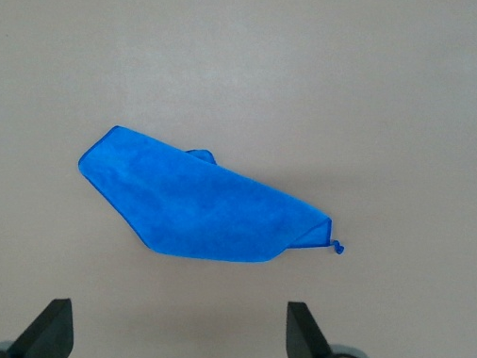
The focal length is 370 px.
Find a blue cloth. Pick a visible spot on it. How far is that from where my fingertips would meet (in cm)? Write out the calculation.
Where the fingertips would meet: at (182, 309), depth ~ 16.4 cm
Blue cloth: at (187, 205), depth ~ 53.6 cm
Ahead = object depth - fingertip depth = 53.6 - 16.4 = 37.2 cm
Right of the fingertips ~ -1.8 cm
Down from the fingertips ~ -1.7 cm
Total distance = sqrt(ahead**2 + right**2 + down**2) = sqrt(37.2**2 + (-1.8)**2 + (-1.7)**2) = 37.3 cm
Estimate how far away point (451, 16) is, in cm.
49.2
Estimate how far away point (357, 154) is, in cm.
52.2
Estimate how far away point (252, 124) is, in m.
0.521
